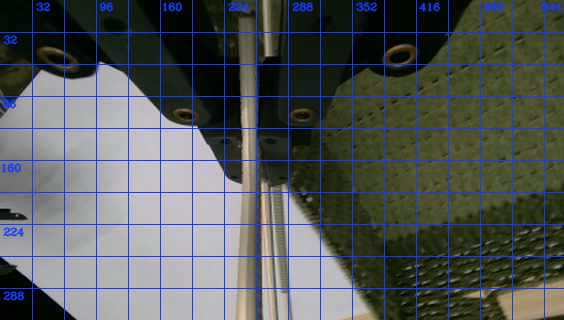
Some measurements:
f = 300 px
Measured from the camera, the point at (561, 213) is 289 millimetres away.
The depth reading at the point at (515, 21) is 232 millimetres.
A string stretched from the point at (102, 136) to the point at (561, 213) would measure 514 millimetres.
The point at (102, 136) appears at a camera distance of 375 millimetres.
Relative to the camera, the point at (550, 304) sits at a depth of 318 millimetres.
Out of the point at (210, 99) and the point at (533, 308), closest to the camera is the point at (210, 99).
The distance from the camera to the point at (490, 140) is 275 millimetres.
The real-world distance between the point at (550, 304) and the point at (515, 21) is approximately 295 millimetres.
